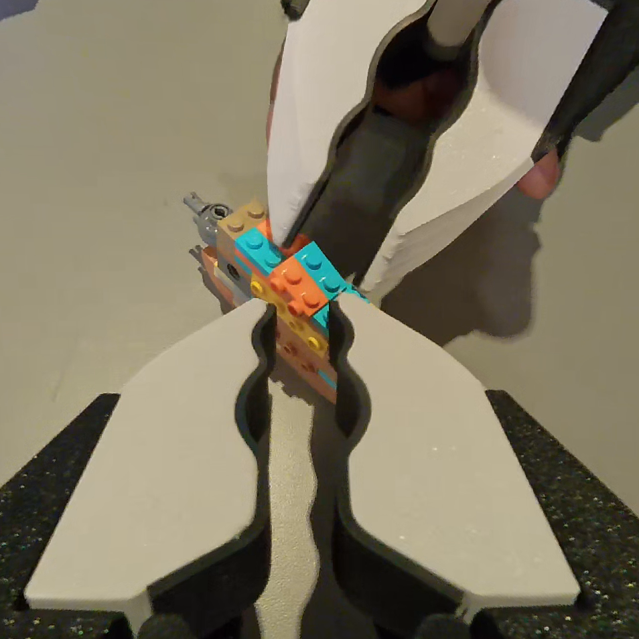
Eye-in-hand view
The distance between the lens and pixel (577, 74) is 14.3 centimetres.
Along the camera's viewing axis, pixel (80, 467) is 7.9 centimetres out.
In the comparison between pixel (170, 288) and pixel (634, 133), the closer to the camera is pixel (170, 288).
